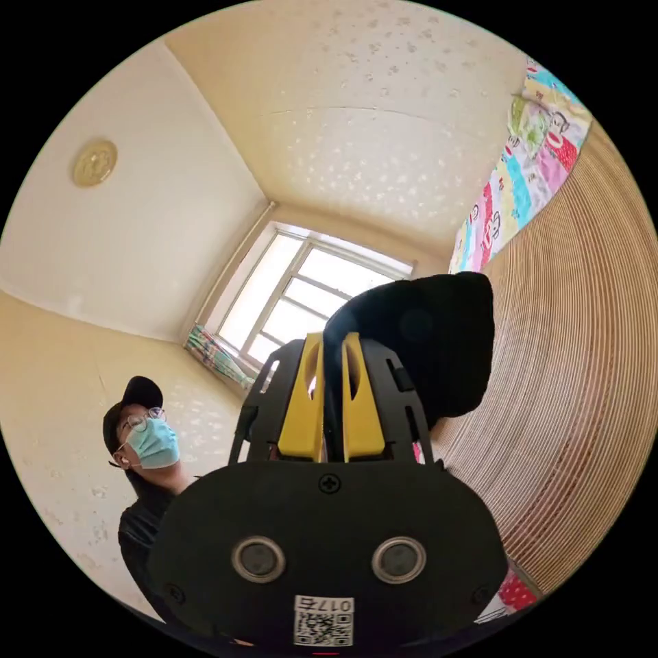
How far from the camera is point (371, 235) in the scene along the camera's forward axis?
219.3 centimetres

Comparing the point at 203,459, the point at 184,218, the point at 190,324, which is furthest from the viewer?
the point at 190,324

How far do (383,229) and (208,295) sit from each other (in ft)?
8.35

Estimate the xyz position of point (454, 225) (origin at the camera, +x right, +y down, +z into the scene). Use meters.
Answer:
(1.219, -1.072, 1.462)

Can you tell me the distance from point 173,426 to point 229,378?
3.770 feet

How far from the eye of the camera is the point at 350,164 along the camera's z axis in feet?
4.63

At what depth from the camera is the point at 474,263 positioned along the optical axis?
3.023 feet

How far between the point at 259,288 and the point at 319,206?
1432 millimetres

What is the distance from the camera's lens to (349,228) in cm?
227.0

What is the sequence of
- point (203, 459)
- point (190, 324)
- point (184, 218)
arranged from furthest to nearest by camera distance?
point (190, 324) → point (184, 218) → point (203, 459)

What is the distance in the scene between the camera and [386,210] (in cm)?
178.6

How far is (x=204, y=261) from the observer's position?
2.22 m

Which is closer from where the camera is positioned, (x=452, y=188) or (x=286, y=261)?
(x=452, y=188)

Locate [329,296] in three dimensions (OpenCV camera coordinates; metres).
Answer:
(-0.004, -0.500, 2.437)

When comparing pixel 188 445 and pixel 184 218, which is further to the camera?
pixel 184 218

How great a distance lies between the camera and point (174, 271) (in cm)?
189.4

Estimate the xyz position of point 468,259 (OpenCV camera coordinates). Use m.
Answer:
(0.943, -0.515, 1.049)

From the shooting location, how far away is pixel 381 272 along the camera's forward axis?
2343 mm

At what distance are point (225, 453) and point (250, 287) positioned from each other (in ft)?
7.44

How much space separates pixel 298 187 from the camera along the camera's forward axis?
2.03 m

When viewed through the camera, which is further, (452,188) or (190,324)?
(190,324)

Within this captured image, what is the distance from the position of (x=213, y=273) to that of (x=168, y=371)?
60.61 inches

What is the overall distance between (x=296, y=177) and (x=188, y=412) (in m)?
2.76
